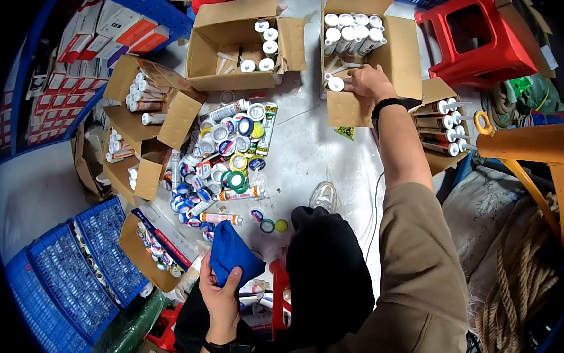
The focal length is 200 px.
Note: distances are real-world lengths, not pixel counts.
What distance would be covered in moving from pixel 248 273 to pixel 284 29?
651 mm

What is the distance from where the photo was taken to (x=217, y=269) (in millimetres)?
310

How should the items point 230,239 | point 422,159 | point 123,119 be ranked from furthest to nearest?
point 123,119 → point 230,239 → point 422,159

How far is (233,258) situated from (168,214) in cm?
85.8

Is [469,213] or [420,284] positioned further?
[469,213]

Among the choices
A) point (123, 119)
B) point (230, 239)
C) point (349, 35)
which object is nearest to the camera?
point (230, 239)

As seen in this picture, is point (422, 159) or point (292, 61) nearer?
point (422, 159)

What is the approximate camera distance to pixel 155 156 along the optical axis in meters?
0.769

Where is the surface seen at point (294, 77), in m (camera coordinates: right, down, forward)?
(0.046, -0.391, 0.717)

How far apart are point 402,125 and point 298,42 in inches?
17.88

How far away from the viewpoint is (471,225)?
0.440 meters

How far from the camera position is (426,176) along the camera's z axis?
0.803 feet

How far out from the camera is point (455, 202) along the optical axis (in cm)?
58.2

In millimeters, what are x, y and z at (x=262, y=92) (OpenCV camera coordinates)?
(-79, -320, 711)

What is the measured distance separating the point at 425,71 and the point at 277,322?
1247mm

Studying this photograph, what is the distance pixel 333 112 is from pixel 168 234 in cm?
99.3

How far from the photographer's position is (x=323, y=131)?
76.2 centimetres

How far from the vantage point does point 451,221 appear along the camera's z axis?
56.6cm

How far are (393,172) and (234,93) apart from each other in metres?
0.699

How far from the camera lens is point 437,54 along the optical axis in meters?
0.580

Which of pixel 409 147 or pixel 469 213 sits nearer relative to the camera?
pixel 409 147

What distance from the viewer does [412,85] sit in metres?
0.442

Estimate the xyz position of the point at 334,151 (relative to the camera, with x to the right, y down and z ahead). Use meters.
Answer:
(0.211, -0.103, 0.784)
